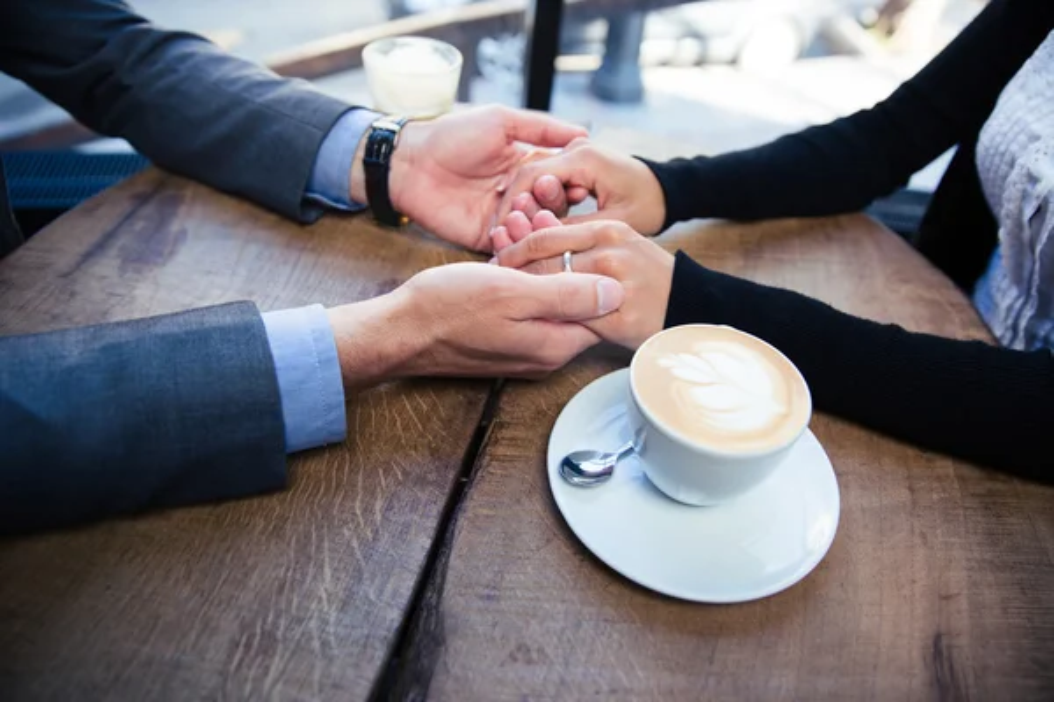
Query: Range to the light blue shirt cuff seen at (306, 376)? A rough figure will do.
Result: About 52 centimetres.
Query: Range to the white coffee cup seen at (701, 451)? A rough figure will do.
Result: About 45 centimetres.
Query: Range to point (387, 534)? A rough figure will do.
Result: About 48 centimetres.
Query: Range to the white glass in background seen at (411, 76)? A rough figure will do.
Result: About 77 centimetres.
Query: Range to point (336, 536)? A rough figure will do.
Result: About 48 centimetres.
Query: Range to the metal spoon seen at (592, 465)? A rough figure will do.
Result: About 50 centimetres.
